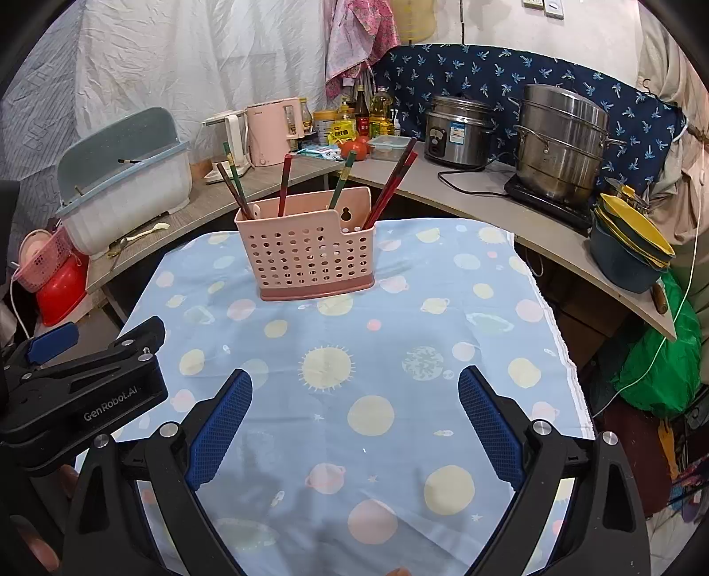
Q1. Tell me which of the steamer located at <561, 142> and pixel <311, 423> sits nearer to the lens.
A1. Pixel <311, 423>

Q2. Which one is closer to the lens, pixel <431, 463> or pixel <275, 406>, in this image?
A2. Pixel <431, 463>

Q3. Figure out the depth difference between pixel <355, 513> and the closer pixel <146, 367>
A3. About 123 mm

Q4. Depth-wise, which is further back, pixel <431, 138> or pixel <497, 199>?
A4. Pixel <431, 138>

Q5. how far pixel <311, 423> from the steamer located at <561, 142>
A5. About 793 mm

